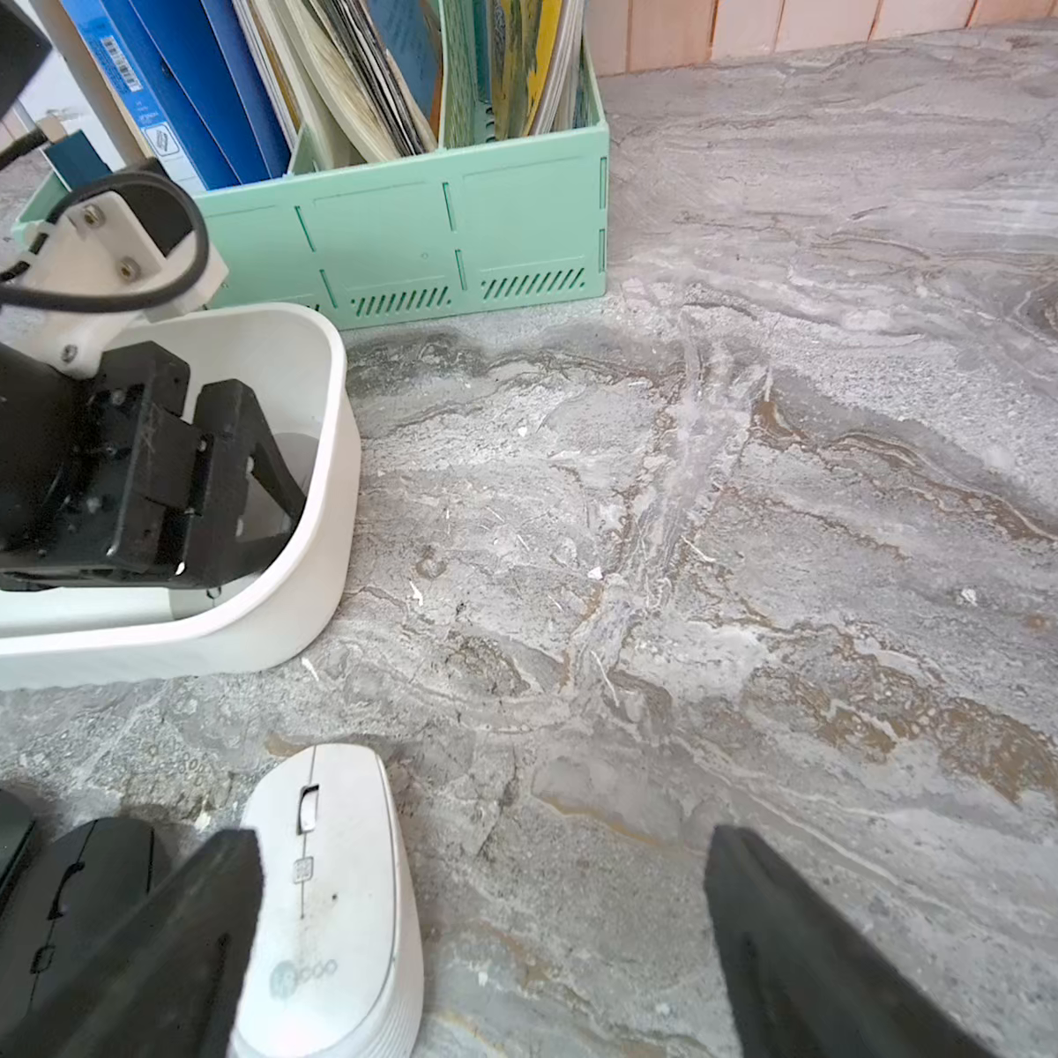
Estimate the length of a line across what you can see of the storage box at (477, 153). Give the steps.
True span ≈ 16.9 cm
Opposite edges: (275, 180), (608, 137)
Apparent span = √((608 - 275)² + (180 - 137)²) = 336 px
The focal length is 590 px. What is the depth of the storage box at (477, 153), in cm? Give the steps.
Distance from the camera = focal length · true span / apparent span = 590 · 16.9 / 336 = 29.7 cm
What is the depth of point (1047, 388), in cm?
27.8
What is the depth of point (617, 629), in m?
0.248
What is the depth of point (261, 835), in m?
0.205
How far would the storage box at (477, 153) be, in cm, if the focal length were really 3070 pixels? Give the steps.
Distance from the camera = focal length · true span / apparent span = 3070 · 16.9 / 336 = 154.4 cm
